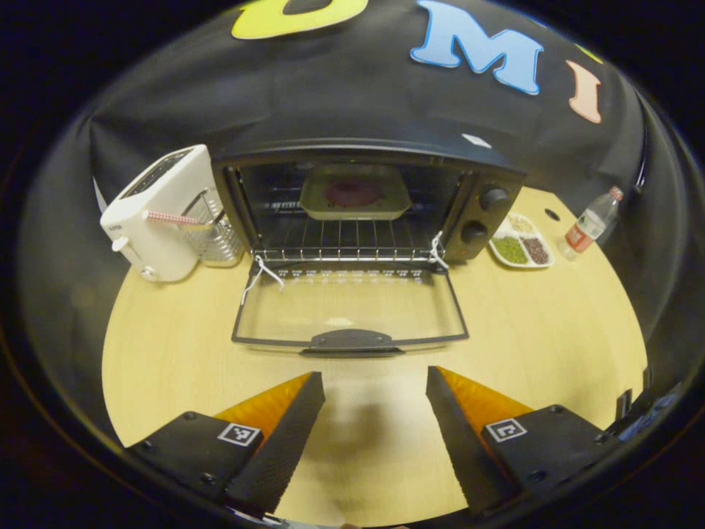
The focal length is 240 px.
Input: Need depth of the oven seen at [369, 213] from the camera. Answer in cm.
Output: 31.8 centimeters
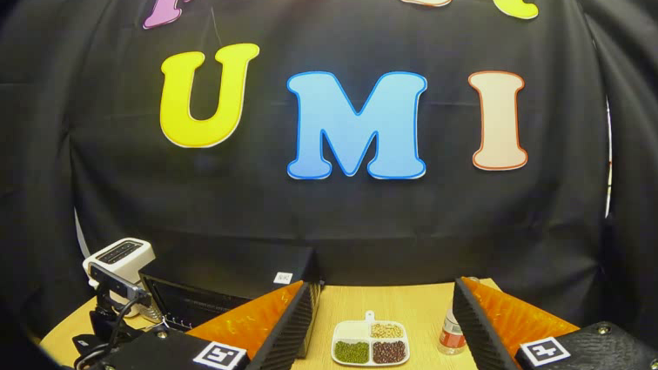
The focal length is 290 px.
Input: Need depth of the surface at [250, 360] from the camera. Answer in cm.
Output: 7.7 centimeters
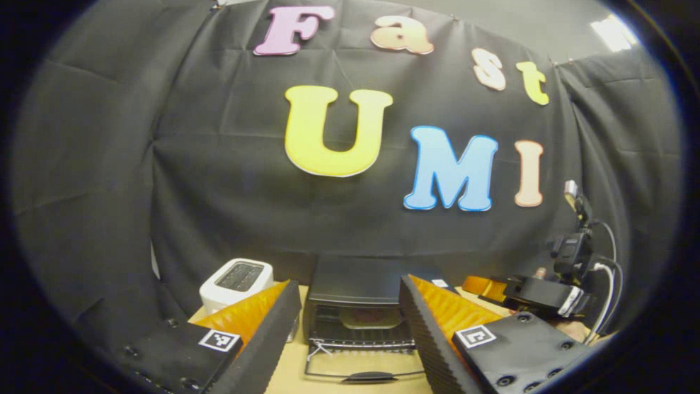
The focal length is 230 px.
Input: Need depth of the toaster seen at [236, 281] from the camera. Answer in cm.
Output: 45.3 centimeters
